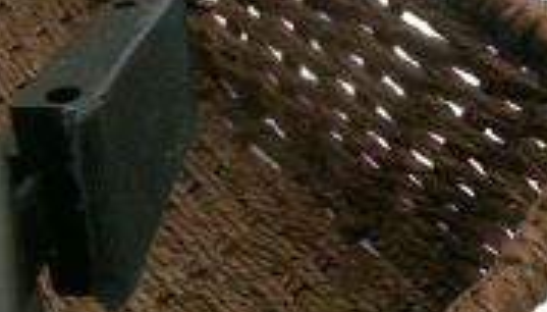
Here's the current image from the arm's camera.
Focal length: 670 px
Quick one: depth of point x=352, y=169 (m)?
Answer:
0.203 m
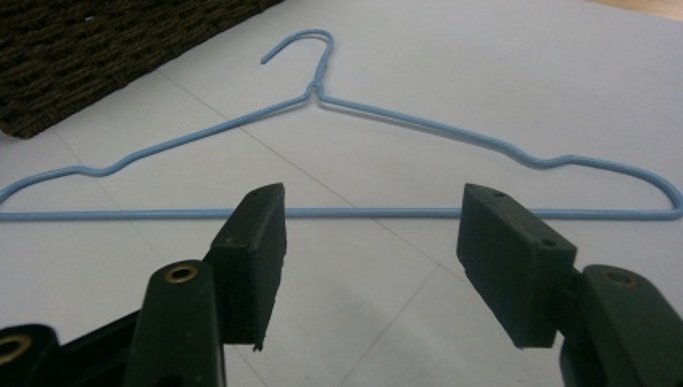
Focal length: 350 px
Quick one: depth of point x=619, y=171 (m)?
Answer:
0.196 m
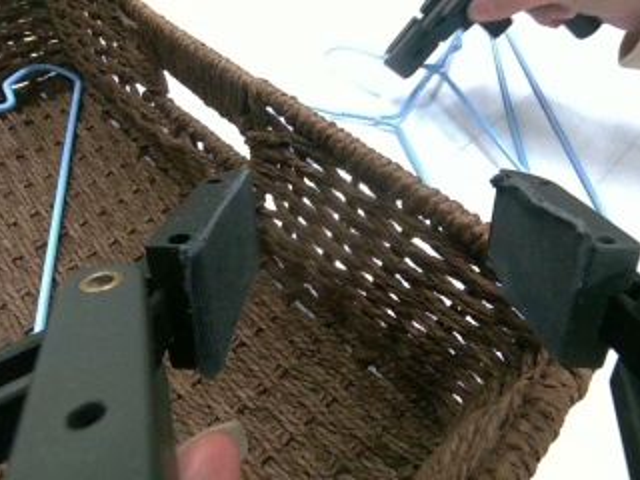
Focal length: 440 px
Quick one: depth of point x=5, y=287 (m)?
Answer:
0.237 m
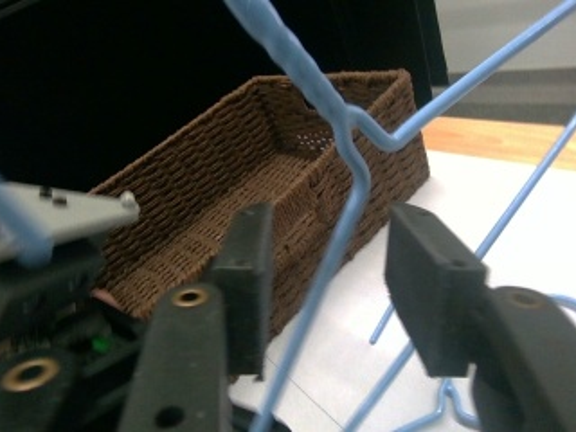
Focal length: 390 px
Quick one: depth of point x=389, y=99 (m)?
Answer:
0.348 m
